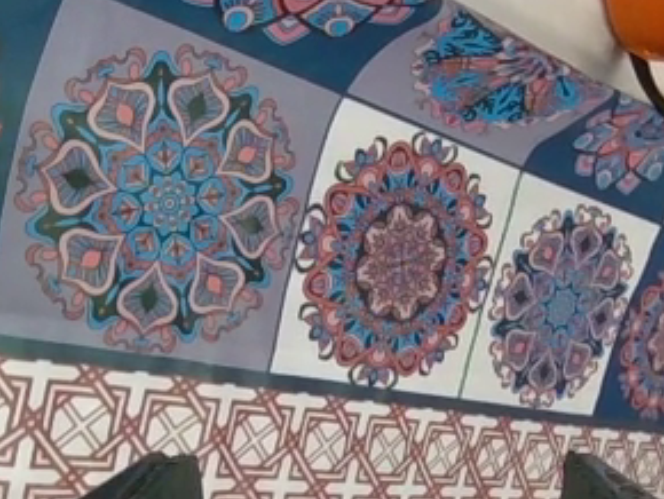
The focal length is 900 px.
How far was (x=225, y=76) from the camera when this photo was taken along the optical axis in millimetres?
335

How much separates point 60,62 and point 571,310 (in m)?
0.29

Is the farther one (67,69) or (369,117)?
(369,117)

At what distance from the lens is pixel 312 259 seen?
1.215 feet

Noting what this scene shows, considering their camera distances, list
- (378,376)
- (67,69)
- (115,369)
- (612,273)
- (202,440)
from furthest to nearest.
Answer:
(612,273) > (378,376) > (202,440) > (115,369) > (67,69)

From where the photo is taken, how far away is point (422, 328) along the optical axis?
414 millimetres

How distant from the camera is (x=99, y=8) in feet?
0.97

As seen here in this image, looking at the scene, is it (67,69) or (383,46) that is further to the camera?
(383,46)

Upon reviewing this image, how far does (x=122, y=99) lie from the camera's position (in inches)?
12.38

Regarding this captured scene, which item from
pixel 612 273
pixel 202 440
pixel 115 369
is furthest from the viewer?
pixel 612 273

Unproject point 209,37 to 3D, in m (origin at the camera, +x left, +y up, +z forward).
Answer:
(0.042, 0.072, 0.322)

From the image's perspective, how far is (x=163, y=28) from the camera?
0.31m

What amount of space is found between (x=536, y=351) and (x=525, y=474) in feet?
0.23

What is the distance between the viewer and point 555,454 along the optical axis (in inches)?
19.30

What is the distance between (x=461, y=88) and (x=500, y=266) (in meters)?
0.10

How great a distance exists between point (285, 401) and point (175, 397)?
52 millimetres

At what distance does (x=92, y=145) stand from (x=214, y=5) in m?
0.06

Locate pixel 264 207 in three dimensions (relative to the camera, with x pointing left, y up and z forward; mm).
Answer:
(26, 16, 354)

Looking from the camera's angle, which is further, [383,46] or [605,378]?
[605,378]

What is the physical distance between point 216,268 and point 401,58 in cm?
10.8

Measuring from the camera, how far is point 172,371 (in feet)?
1.11

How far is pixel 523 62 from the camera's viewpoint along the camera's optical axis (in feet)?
1.23

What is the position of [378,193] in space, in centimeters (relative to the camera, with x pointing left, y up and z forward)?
(-2.0, 2.3, 38.6)
